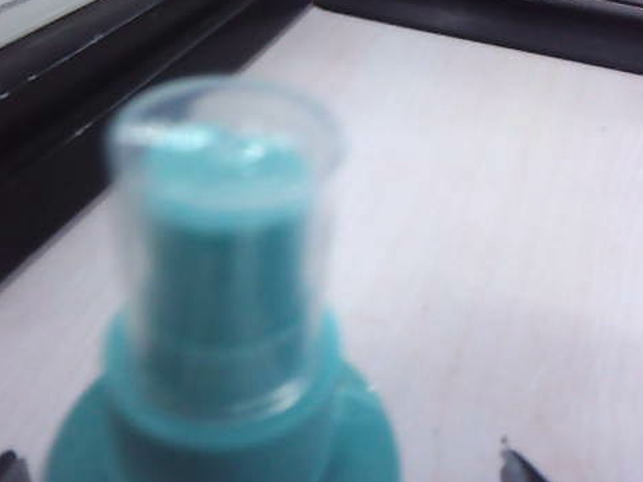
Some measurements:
From where the picture was taken, the point at (495,229) is about 23.4 centimeters away.
From where the picture was taken, the point at (585,227) is about 23.9 centimeters away.
From where the picture was taken, the point at (2,288) is about 19.3 centimeters away.
From where the picture was taken, the point at (96,238) is about 21.3 centimeters away.
From where the picture was taken, the point at (528,263) is about 22.1 centimeters away.
From where the picture was taken, the point at (477,128) is about 28.7 centimeters away.
Looking through the camera, the point at (179,119) is about 25.8 centimeters away.
From the point at (585,227) to the point at (528,263) it is 3.5 centimeters.
